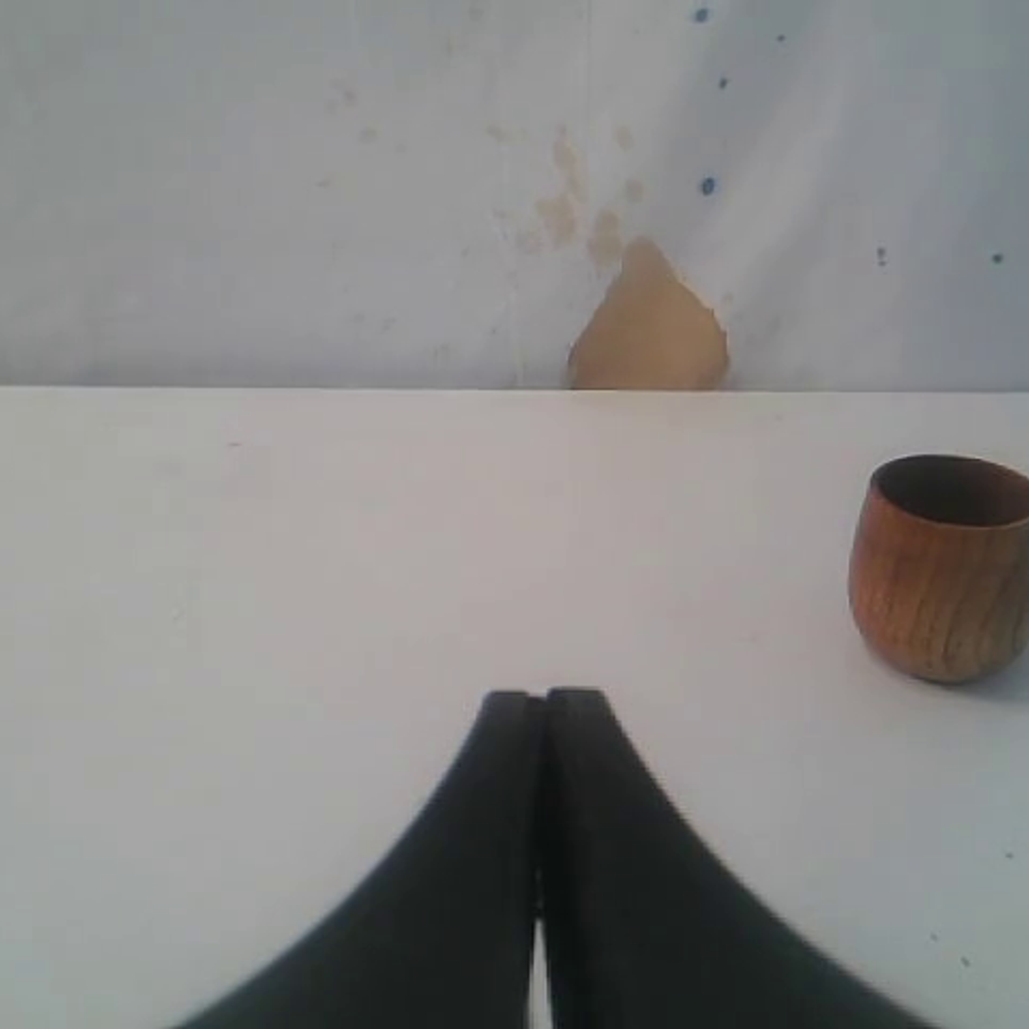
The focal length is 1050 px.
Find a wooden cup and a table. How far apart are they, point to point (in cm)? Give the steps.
Wooden cup: pixel (948, 567), depth ≈ 39.9 cm
Table: pixel (168, 646), depth ≈ 46.9 cm
Offset in the image plane ≈ 32.0 cm
Depth offset = 46.9 − 39.9 = 7.0 cm
Distance = √(offset in the image plane² + depth offset²) = √(32.0² + 7.0²) = 32.8 cm
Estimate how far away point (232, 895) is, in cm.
34.3
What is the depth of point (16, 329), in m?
0.79
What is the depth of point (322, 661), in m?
0.46
